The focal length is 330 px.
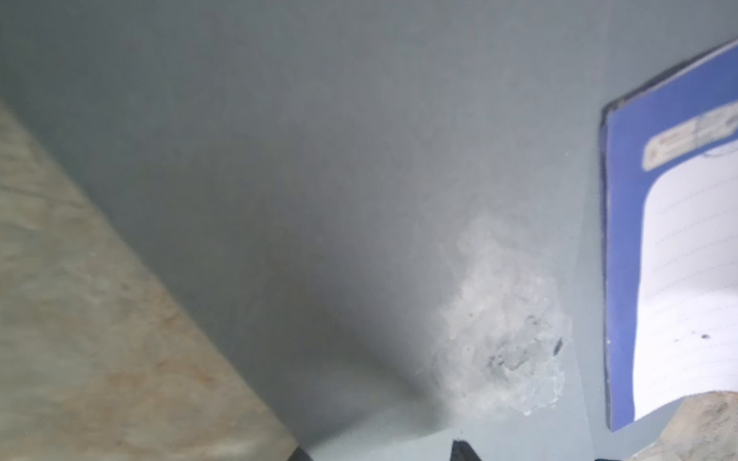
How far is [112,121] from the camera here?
0.173 feet

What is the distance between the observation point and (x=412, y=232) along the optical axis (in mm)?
70

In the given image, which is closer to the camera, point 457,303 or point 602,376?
point 457,303

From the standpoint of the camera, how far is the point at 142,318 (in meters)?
0.065

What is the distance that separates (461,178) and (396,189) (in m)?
0.014

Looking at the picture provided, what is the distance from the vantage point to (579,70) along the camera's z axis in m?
0.063

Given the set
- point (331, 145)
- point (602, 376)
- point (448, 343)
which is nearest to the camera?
point (331, 145)

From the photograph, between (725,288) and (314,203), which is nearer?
(314,203)

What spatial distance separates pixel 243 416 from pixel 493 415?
77mm

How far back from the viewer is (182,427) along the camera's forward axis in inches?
3.01

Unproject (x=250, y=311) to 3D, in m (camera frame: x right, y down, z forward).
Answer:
(-0.025, 0.016, 0.069)

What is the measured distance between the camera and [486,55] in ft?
0.195

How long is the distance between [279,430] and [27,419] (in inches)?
2.03

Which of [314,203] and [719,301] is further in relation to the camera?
[719,301]

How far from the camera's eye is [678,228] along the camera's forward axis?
0.084m

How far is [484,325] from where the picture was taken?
8.4 centimetres

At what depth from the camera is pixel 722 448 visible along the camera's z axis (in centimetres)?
16.5

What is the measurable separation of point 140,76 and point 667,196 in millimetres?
111

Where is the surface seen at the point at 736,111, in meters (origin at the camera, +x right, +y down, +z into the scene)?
(0.082, -0.024, 0.072)

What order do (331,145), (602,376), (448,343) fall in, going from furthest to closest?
1. (602,376)
2. (448,343)
3. (331,145)

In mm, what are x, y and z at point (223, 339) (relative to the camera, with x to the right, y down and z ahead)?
(-31, 22, 70)

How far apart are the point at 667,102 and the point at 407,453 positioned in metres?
0.109

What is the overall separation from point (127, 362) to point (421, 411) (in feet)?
0.243
